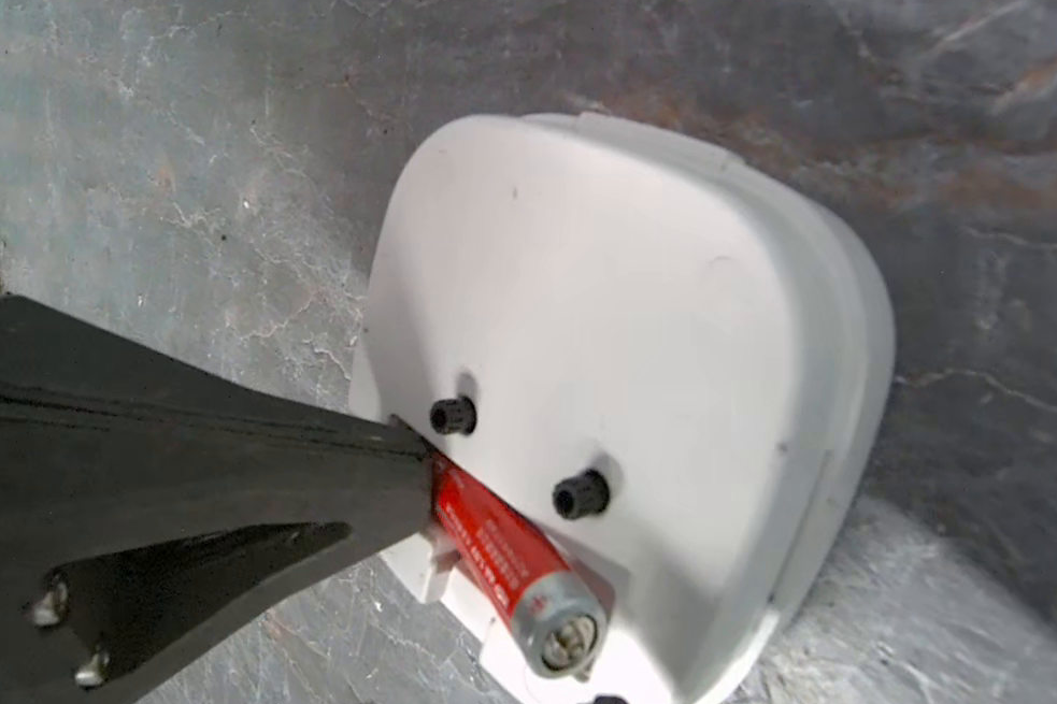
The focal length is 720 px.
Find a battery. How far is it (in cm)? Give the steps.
Location: (543, 602)
Endpoints: (450, 461), (586, 666)
Size in the image = √((586 − 450)² + (666 − 461)²) = 246 px
Actual size ≈ 4.2 cm
Depth = focal length × actual size / size in the image = 720 × 4.2 / 246 = 12.3 cm
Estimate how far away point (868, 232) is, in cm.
11.8
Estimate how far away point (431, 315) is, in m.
0.142
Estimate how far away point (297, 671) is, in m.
0.251
